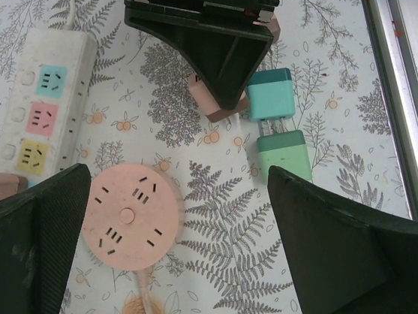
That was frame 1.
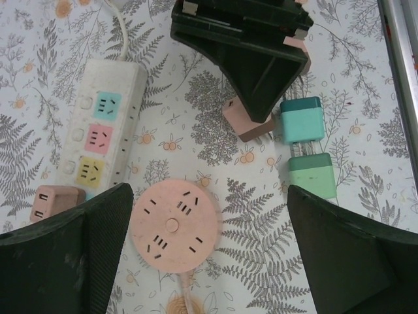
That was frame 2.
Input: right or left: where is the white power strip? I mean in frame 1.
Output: Left.
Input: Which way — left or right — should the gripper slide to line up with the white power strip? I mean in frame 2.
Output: Left.
